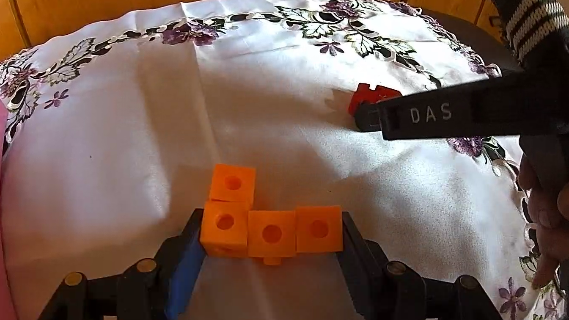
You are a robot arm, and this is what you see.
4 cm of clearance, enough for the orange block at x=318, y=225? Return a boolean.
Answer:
true
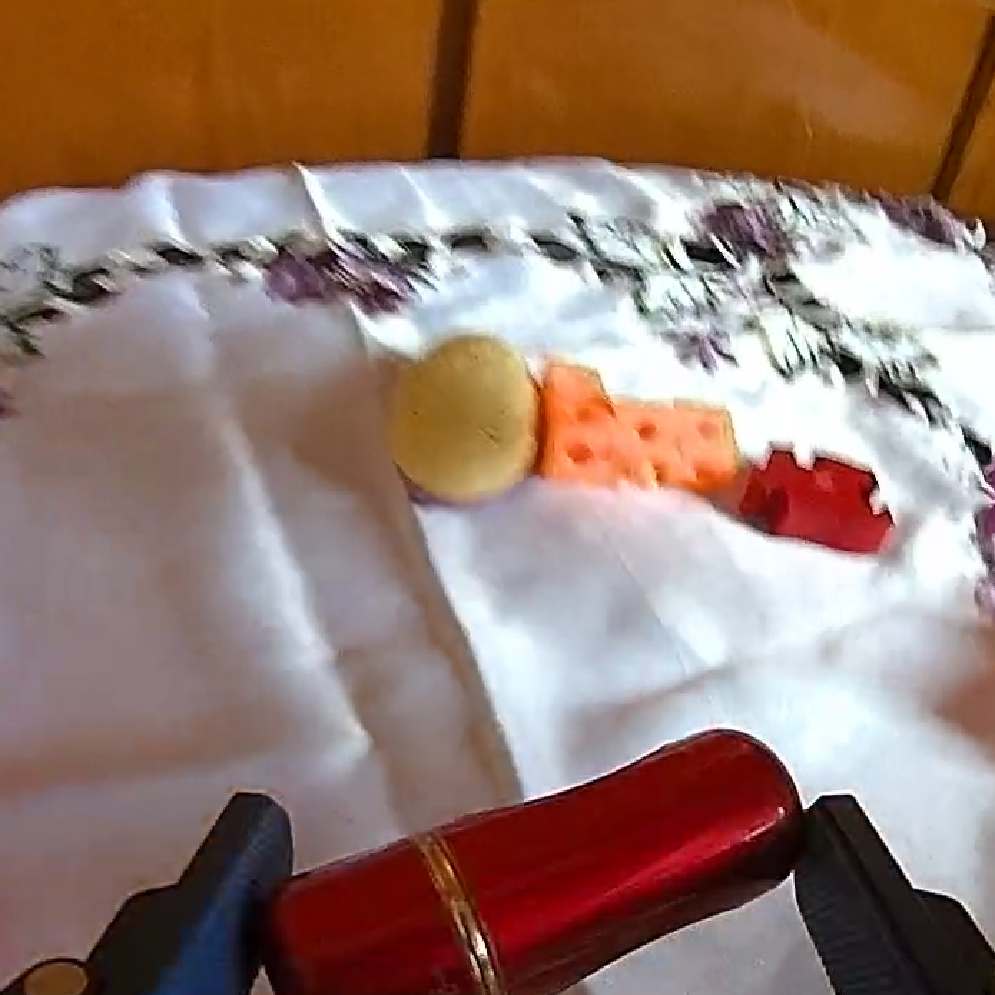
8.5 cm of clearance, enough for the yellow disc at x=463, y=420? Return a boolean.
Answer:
true
